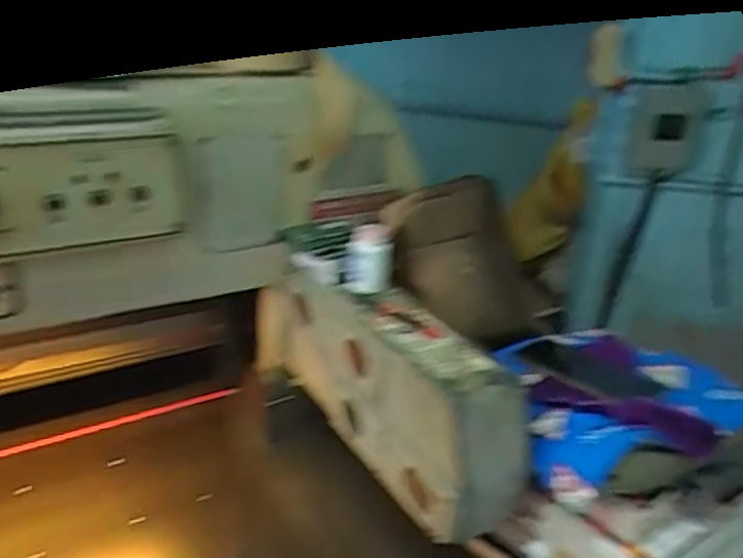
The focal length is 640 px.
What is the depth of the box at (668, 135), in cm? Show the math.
Opposite edges: (681, 84), (654, 175)
Actual span: about 21.1 cm
Apparent span = sqrt((681 - 654)^2 + (175 - 84)^2) = 95 px
Distance from the camera = focal length * actual span / apparent span = 640 * 21.1 / 95 = 142.1 cm
